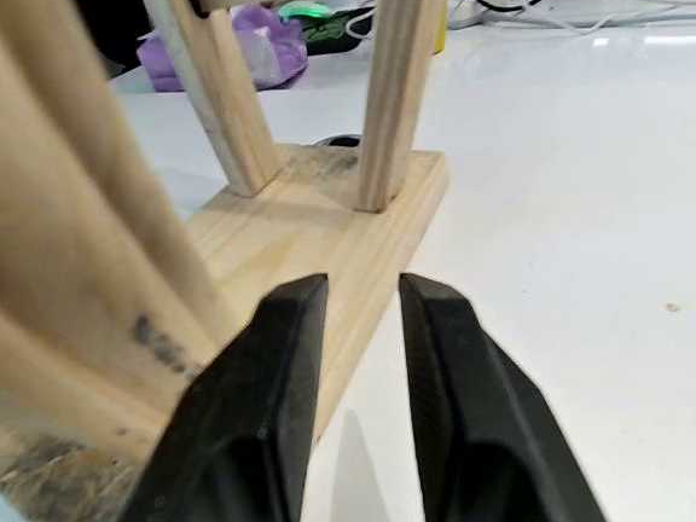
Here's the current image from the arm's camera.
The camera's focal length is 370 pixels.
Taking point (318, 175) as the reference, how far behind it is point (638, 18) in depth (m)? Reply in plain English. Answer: The difference in camera distance, point (638, 18) minus point (318, 175), is 0.173 m.
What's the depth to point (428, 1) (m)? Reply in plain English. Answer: From the lens, point (428, 1) is about 0.146 m away.
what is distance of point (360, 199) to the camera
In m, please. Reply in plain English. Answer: Point (360, 199) has a depth from the camera of 0.208 m.
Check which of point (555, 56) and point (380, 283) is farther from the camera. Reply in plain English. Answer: Checking point (555, 56) against point (380, 283), the farther from the camera turns out to be point (555, 56).
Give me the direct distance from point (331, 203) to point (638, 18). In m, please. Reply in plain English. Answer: The straight-line distance between point (331, 203) and point (638, 18) is 0.466 m.
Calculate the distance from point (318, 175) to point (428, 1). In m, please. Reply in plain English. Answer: A straight line from point (318, 175) to point (428, 1) would be 0.122 m long.
